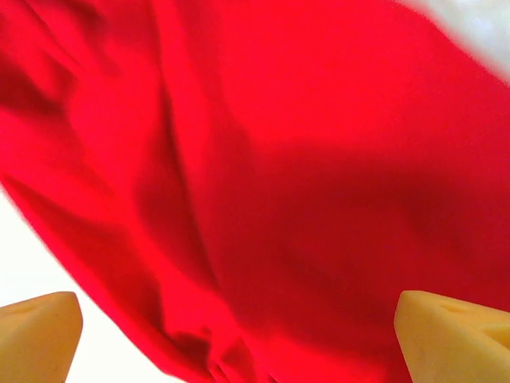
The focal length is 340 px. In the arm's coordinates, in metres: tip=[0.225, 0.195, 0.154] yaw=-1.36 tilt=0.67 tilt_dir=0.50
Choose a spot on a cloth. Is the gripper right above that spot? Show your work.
Cloth: pixel (250, 156)
Where the gripper would land: (277, 273)
Error right in the picture ≈ -0.014 m
Error up in the picture ≈ 0.069 m
Picture right, in the arm's axes = (cos(yaw), sin(yaw)) = (cos(-1.36), sin(-1.36)) = (0.209, -0.978)
Picture up, in the arm's axes = (-sin(yaw), cos(yaw)) = (0.978, 0.209)
Move = error right × picture right + error up × picture up = -0.014 × (0.209, -0.978) + 0.069 × (0.978, 0.209) = (0.065, 0.028) m
Goal = tip + move = (0.225, 0.195) + (0.065, 0.028) = (0.290, 0.223) m
Distance to move = √(0.065² + 0.028²) = 0.071 m
Lined up (within 0.02 m)? 0.071 ≥ 0.02, so no
